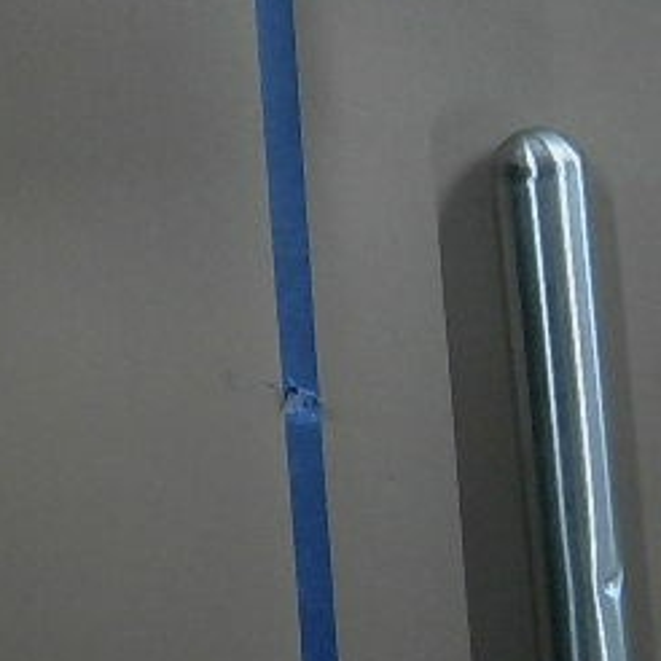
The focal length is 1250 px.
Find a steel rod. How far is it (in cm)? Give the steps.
Position in the image: (570, 482)
Opposite edges: (533, 470), (611, 464)
Apparent span = sqrt((611 - 533)^2 + (470 - 464)^2) = 78 px
Real span: about 2.0 cm
Distance = focal length * real span / apparent span = 1250 * 2.0 / 78 = 32.1 cm
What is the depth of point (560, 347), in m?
0.322
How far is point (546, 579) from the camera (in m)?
0.329
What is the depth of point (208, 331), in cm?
33.3
